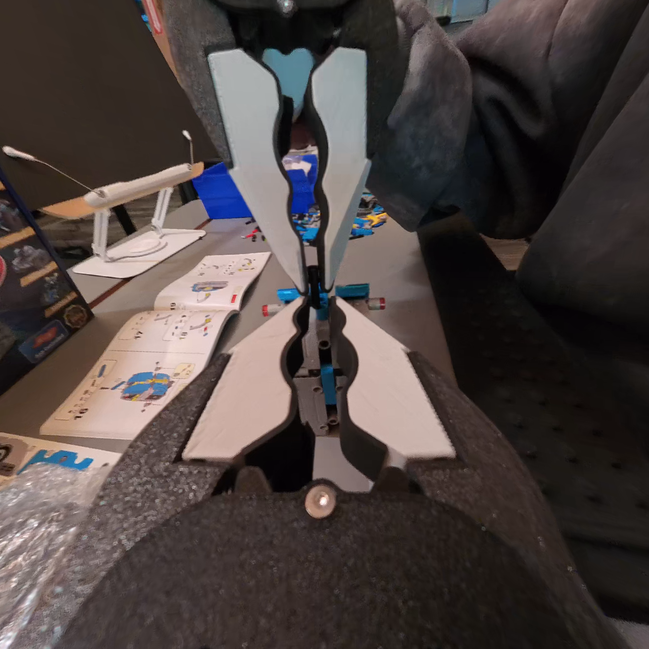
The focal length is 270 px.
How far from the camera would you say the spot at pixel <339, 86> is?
The depth is 12 centimetres.
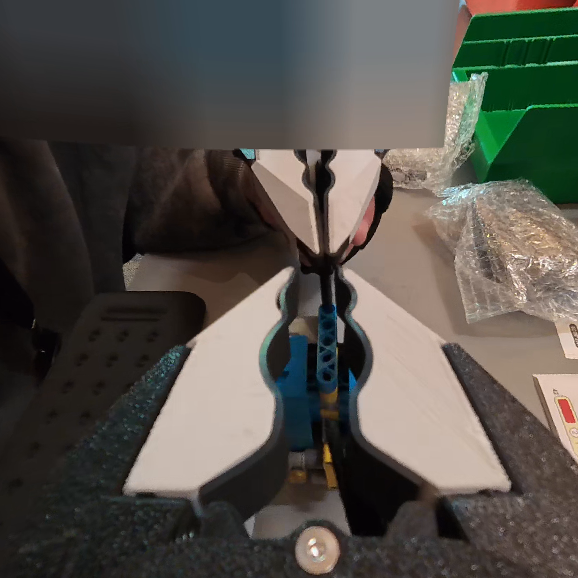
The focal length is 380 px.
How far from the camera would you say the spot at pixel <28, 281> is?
The depth is 29 centimetres.
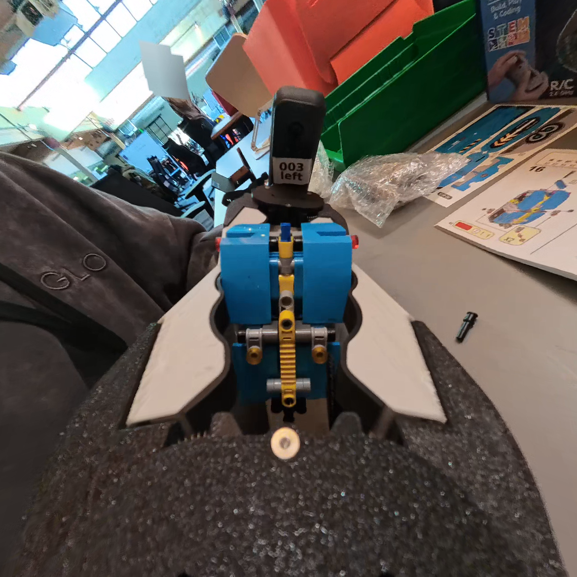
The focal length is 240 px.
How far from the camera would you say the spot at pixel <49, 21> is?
The depth is 284 centimetres.
